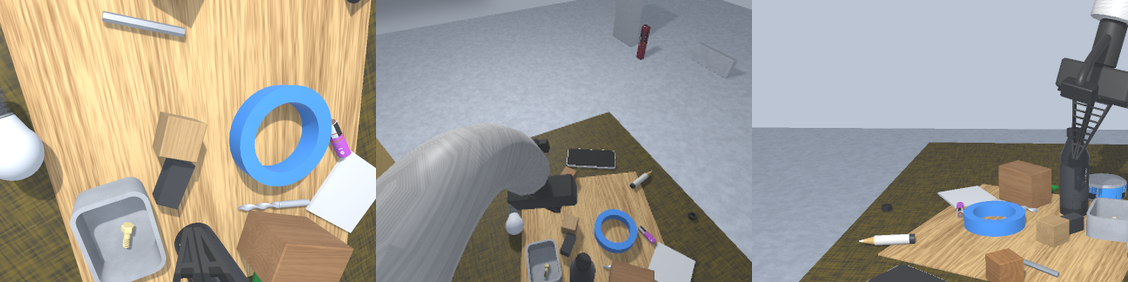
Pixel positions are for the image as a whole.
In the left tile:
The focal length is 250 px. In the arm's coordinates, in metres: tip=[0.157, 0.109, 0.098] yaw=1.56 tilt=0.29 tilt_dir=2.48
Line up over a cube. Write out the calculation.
Cube: at (178, 137)
Going straight down, the gripper lands at: (150, 158)
Gap right in the image ≈ 0.021 m
Gap up in the image ≈ 0.029 m
Image right, in the arm's axes = (cos(yaw), sin(yaw)) = (cos(1.56), sin(1.56)) = (0.011, 1.000)
Image up, in the arm's axes = (-sin(yaw), cos(yaw)) = (-1.000, 0.011)
Move = gap right × image right + gap up × image up = 0.021 × (0.011, 1.000) + 0.029 × (-1.000, 0.011) = (-0.029, 0.021) m
Goal = tip + move = (0.157, 0.109) + (-0.029, 0.021) = (0.128, 0.130) m
Distance to move = √((-0.029)² + 0.021²) = 0.036 m
Lined up before the move (within 0.02 m)? 0.036 ≥ 0.02, so no
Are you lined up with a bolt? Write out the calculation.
Bolt: at (127, 235)
Going straight down, the gripper lands at: (150, 158)
Gap right in the image ≈ -0.030 m
Gap up in the image ≈ -0.080 m
Image right, in the arm's axes = (cos(yaw), sin(yaw)) = (cos(1.56), sin(1.56)) = (0.011, 1.000)
Image up, in the arm's axes = (-sin(yaw), cos(yaw)) = (-1.000, 0.011)
Move = gap right × image right + gap up × image up = -0.030 × (0.011, 1.000) + (-0.080) × (-1.000, 0.011) = (0.080, -0.031) m
Goal = tip + move = (0.157, 0.109) + (0.080, -0.031) = (0.237, 0.078) m
Distance to move = √(0.080² + (-0.031)²) = 0.086 m
Lined up (within 0.02 m)? 0.086 ≥ 0.02, so no
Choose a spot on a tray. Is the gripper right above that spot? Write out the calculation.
Tray: at (109, 236)
Going straight down, the gripper lands at: (150, 158)
Gap right in the image ≈ -0.049 m
Gap up in the image ≈ -0.086 m
Image right, in the arm's axes = (cos(yaw), sin(yaw)) = (cos(1.56), sin(1.56)) = (0.011, 1.000)
Image up, in the arm's axes = (-sin(yaw), cos(yaw)) = (-1.000, 0.011)
Move = gap right × image right + gap up × image up = -0.049 × (0.011, 1.000) + (-0.086) × (-1.000, 0.011) = (0.085, -0.050) m
Goal = tip + move = (0.157, 0.109) + (0.085, -0.050) = (0.242, 0.059) m
Distance to move = √(0.085² + (-0.050)²) = 0.099 m
Lined up (within 0.02 m)? 0.099 ≥ 0.02, so no
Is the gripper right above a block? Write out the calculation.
Block: at (172, 182)
Going straight down, the gripper lands at: (150, 158)
Gap right in the image ≈ 0.017 m
Gap up in the image ≈ -0.019 m
Image right, in the arm's axes = (cos(yaw), sin(yaw)) = (cos(1.56), sin(1.56)) = (0.011, 1.000)
Image up, in the arm's axes = (-sin(yaw), cos(yaw)) = (-1.000, 0.011)
Move = gap right × image right + gap up × image up = 0.017 × (0.011, 1.000) + (-0.019) × (-1.000, 0.011) = (0.019, 0.017) m
Goal = tip + move = (0.157, 0.109) + (0.019, 0.017) = (0.176, 0.126) m
Distance to move = √(0.019² + 0.017²) = 0.025 m
Lined up (within 0.02 m)? 0.025 ≥ 0.02, so no
